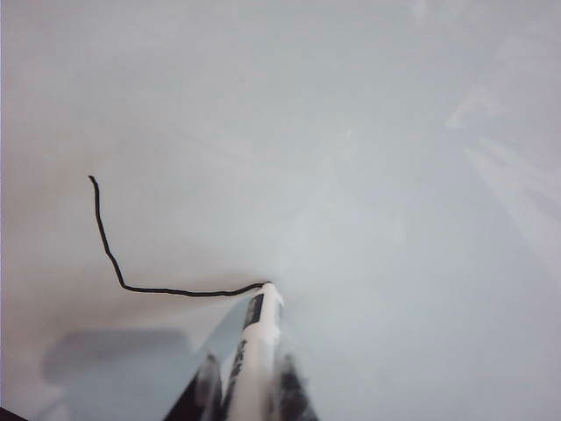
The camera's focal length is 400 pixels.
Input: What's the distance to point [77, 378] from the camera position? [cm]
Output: 24.8 centimeters.
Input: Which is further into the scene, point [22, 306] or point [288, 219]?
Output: Point [22, 306].
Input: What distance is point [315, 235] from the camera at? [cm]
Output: 17.8 centimeters.
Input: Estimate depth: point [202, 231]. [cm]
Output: 19.0 centimeters.
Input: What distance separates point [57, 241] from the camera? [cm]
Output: 21.1 centimeters.
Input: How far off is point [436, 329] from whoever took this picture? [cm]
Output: 18.4 centimeters.
